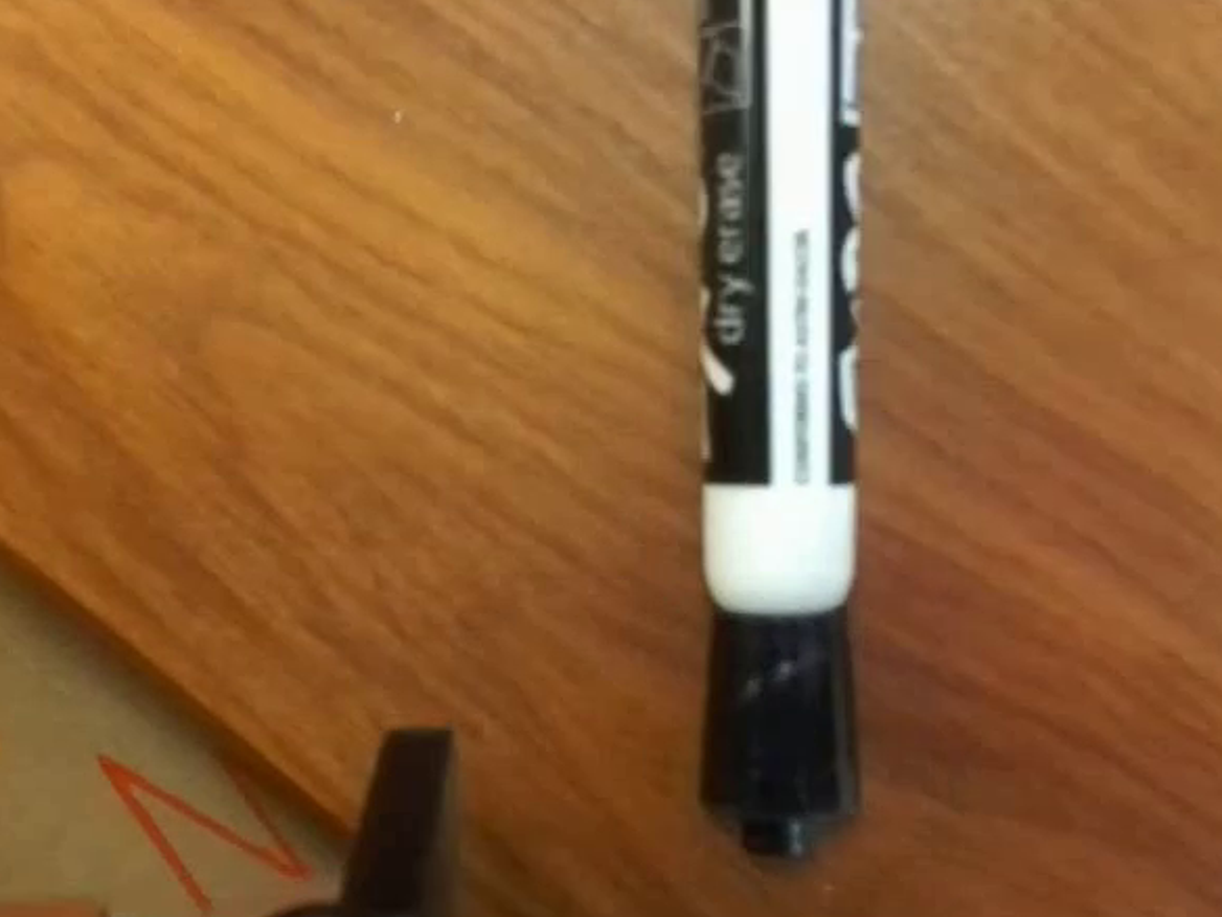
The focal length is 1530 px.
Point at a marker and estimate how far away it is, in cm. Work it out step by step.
Pixel: (779, 264)
Edge pixels: (702, 352), (856, 352)
Size in the image = 856 - 702 = 154 px
Actual size ≈ 1.7 cm
Distance from the camera = focal length · actual size / size in the image = 1530 · 1.7 / 154 = 16.9 cm
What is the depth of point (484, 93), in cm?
19.4
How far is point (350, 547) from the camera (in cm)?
20.4
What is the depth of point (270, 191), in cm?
20.1
